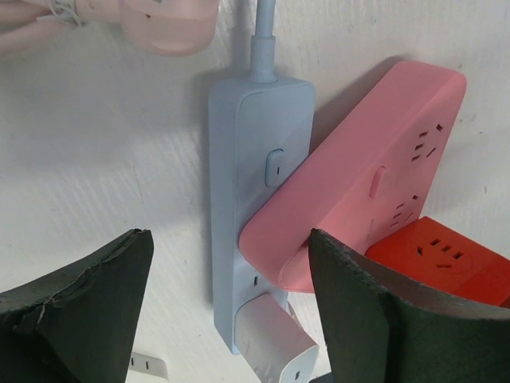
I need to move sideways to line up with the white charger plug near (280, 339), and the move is 0.026 meters right.
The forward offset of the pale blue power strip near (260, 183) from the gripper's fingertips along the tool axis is 0.023 meters.
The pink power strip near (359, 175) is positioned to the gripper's right.
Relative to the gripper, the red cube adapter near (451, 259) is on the right.
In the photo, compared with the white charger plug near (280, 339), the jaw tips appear higher.
